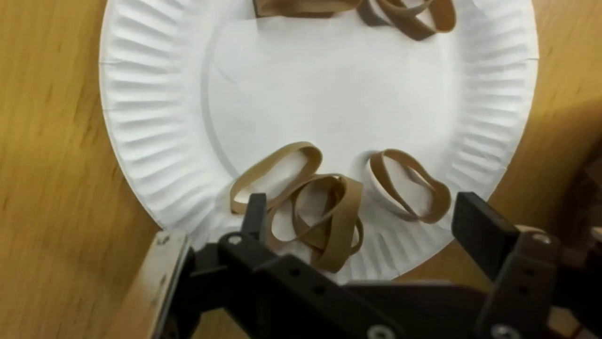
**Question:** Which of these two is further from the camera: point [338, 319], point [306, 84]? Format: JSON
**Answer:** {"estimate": "point [306, 84]"}

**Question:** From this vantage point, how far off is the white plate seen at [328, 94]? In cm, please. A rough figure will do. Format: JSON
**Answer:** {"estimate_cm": 19}

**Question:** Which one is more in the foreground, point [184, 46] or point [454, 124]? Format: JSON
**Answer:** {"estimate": "point [184, 46]"}

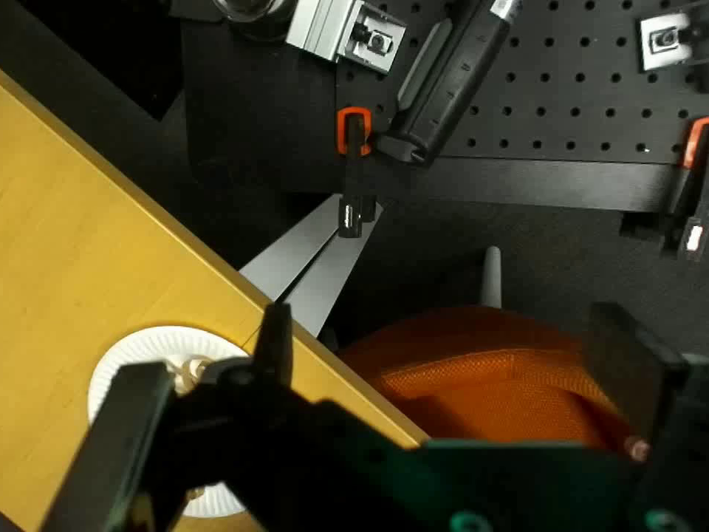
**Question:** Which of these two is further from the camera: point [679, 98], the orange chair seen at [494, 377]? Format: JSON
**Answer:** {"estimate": "orange chair seen at [494, 377]"}

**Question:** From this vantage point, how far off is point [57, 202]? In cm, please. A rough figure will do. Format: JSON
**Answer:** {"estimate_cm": 53}

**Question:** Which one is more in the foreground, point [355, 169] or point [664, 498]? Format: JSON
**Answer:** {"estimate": "point [664, 498]"}

